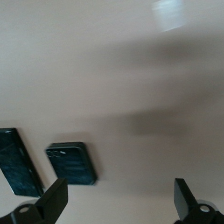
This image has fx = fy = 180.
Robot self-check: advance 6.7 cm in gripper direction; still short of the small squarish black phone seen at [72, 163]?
Yes.
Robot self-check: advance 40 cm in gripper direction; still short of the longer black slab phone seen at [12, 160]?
No.
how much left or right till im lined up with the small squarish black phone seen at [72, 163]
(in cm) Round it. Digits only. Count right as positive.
-9
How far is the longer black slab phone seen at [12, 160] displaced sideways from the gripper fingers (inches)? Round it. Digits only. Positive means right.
-9
